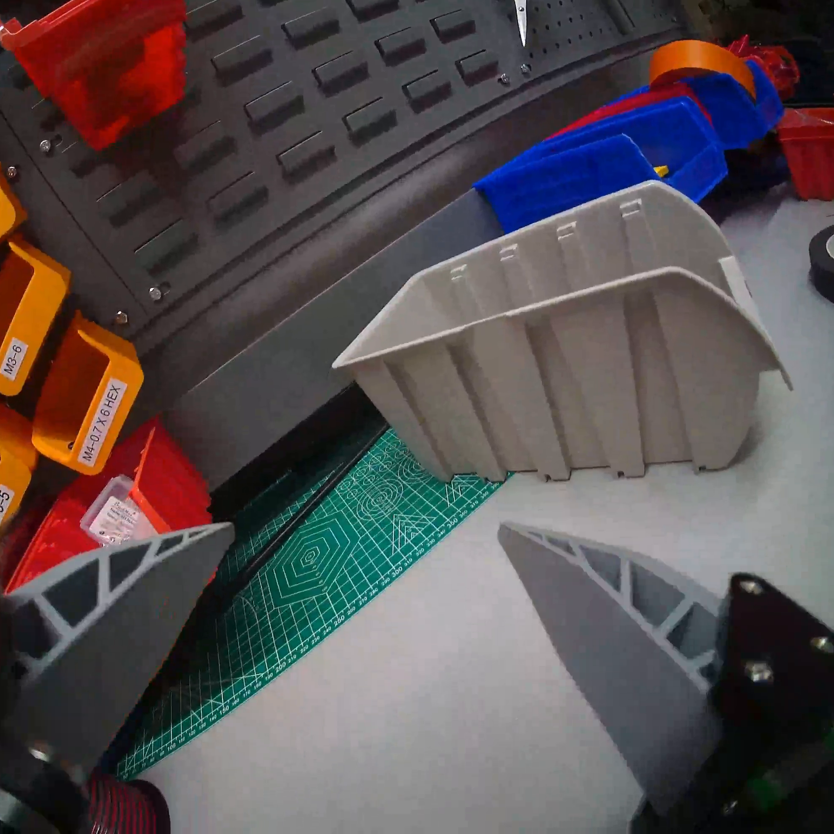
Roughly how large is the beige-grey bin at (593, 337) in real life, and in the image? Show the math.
True span ≈ 23.0 cm
Edges: (404, 441), (748, 293)
Span in pixels = sqrt((748 - 404)^2 + (441 - 293)^2) = 374 px
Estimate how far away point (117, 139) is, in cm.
27.2
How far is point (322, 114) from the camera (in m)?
0.34
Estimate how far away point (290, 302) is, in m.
0.38
